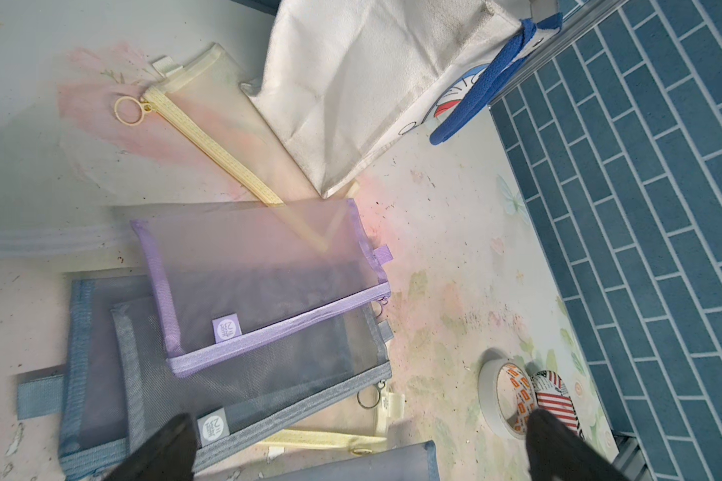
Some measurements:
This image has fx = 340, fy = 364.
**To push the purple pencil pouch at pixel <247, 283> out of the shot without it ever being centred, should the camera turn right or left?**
Right.

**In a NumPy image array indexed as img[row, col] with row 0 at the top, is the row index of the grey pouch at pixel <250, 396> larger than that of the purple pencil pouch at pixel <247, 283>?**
Yes.

